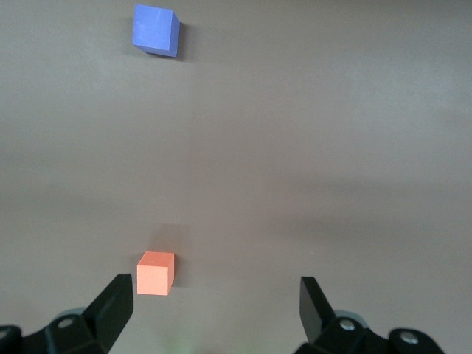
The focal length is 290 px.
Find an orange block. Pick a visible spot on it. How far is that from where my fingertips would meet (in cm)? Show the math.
Where the fingertips would meet: pixel (219, 282), depth ~ 16.4 cm
Orange block: pixel (155, 273), depth ~ 54.8 cm
Ahead = object depth - fingertip depth = 54.8 - 16.4 = 38.4 cm
Right of the fingertips ~ -14.7 cm
Down from the fingertips ~ 12.5 cm
Straight-line distance = sqrt(ahead**2 + right**2 + down**2) = sqrt(38.4**2 + (-14.7)**2 + 12.5**2) = 43.0 cm
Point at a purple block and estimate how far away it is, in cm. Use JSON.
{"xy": [155, 29], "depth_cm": 45.1}
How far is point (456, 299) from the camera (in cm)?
63.2
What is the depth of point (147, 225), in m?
0.587
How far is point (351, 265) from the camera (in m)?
0.611
